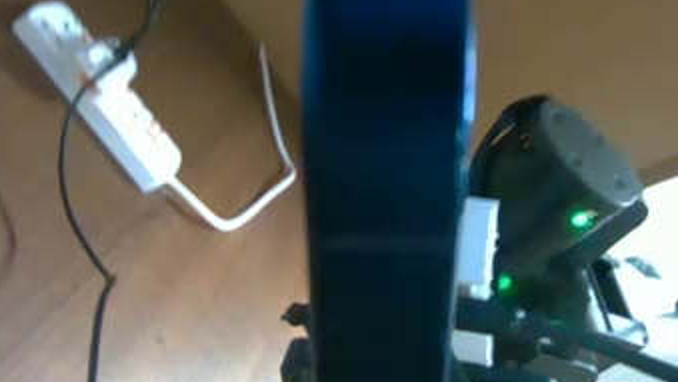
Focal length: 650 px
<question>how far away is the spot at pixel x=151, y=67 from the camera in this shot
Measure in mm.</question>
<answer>780</answer>
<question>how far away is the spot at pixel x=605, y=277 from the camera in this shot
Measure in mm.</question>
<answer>347</answer>
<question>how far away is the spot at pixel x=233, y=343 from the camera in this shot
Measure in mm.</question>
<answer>697</answer>
